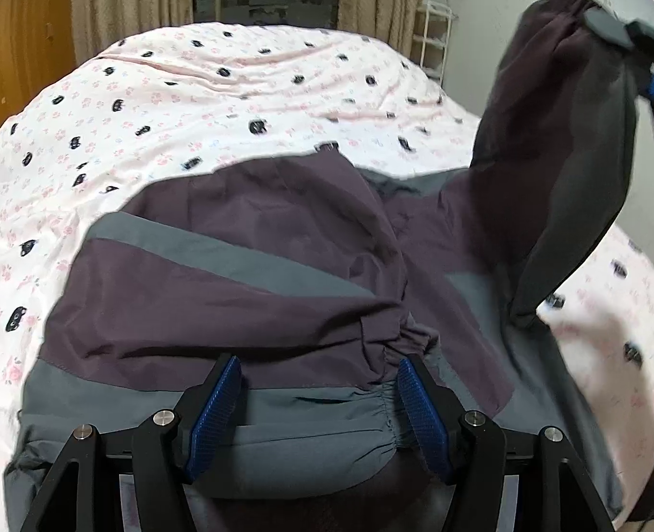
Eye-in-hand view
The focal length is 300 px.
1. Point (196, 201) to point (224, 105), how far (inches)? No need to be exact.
18
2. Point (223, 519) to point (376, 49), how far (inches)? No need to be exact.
36
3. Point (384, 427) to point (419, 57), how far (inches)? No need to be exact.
83
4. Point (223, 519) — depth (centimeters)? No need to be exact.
8
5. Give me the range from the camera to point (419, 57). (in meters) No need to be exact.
1.52
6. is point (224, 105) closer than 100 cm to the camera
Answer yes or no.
Yes.
